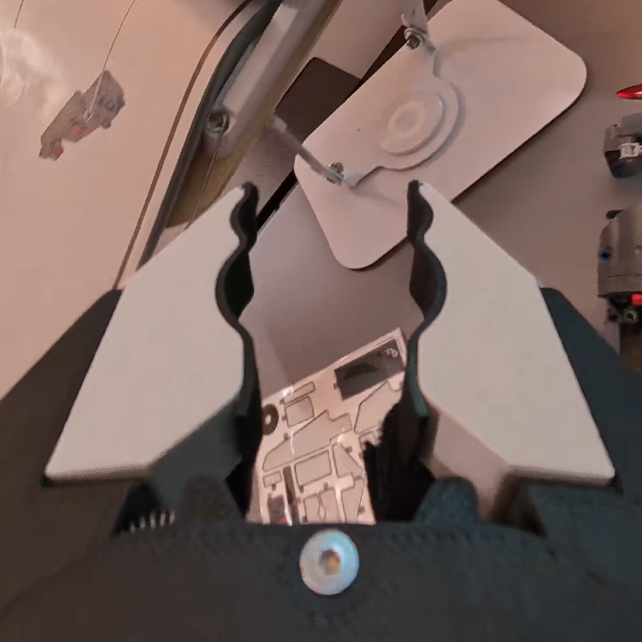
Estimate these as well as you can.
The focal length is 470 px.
(1) Please give distance of the sticker sheet near (x=318, y=439) from the spot at pixel (x=145, y=37). A rough figure will do.
Solution: 0.28 metres
(2) The sticker sheet near (x=318, y=439) or the spot at pixel (x=145, y=37), which one's closer?
Solution: the spot at pixel (x=145, y=37)
(3) How much extra depth does the spot at pixel (x=265, y=74) have over the spot at pixel (x=451, y=314)? A rough figure will do.
Solution: 0.13 metres
(4) Tell me how far into the scene the spot at pixel (x=470, y=92) sits, measured from the camera. A rough figure will do.
Solution: 0.33 metres
(5) What depth does the camera see the instruction booklet near (x=27, y=51) at? A rough figure will do.
Solution: 0.20 metres
